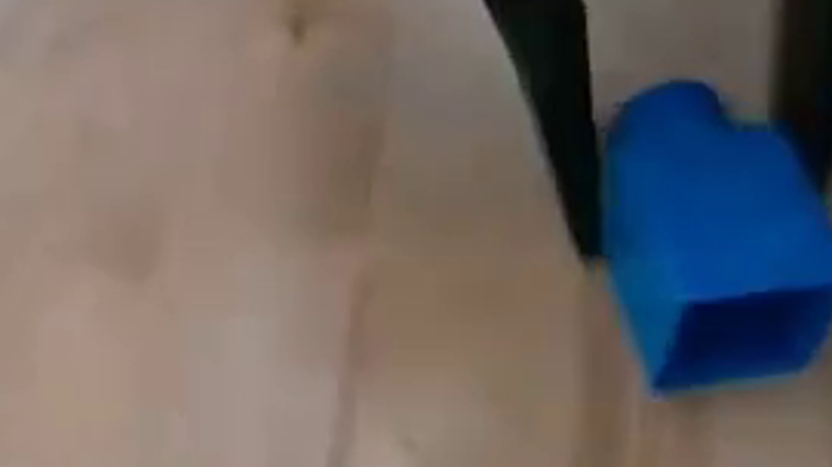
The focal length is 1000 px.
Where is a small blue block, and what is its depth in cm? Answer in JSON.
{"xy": [726, 244], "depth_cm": 17.6}
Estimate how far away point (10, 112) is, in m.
0.258
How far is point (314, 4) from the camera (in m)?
0.266
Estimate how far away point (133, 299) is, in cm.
22.3
